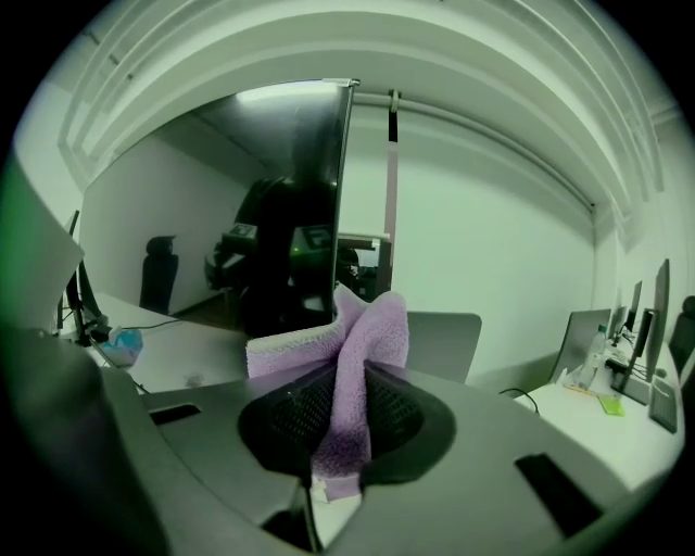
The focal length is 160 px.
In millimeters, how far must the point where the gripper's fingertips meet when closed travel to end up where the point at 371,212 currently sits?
498

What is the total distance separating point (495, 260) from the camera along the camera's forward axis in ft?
1.729

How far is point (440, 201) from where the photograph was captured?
1.691ft

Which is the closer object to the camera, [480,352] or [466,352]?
[466,352]

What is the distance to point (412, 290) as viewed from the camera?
530 millimetres

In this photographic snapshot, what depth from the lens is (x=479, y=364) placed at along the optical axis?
541mm

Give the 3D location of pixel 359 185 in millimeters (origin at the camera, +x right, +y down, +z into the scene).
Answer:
(24, -316, 511)

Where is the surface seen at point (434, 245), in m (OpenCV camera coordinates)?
(0.280, -0.113, 0.523)

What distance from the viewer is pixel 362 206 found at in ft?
1.693

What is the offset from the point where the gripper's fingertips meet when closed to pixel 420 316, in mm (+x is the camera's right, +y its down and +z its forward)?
(108, 3, 125)

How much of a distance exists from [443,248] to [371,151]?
0.429 meters

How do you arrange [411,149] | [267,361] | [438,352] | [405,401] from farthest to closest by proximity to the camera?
1. [411,149]
2. [438,352]
3. [267,361]
4. [405,401]

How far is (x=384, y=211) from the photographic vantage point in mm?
519

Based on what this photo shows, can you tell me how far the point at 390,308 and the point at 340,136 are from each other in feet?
0.451

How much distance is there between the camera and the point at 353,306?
12.1cm

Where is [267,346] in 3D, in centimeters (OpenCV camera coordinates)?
(-5.5, 4.4, 9.5)

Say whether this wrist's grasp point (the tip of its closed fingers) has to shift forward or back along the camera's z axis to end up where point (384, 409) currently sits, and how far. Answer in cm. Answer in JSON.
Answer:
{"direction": "back", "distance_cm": 2.8}

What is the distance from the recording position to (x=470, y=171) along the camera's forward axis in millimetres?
510

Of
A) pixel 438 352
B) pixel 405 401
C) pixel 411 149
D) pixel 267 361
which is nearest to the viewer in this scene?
pixel 405 401

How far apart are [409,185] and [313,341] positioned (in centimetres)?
59.5

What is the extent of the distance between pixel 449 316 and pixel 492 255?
51.1 centimetres

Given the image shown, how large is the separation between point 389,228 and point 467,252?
30.3 centimetres

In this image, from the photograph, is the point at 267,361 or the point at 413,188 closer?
the point at 267,361

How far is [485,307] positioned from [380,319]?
2.162 feet

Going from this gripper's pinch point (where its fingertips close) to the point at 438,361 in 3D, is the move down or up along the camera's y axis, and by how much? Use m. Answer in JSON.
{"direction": "down", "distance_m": 0.087}

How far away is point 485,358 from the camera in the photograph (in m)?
0.540
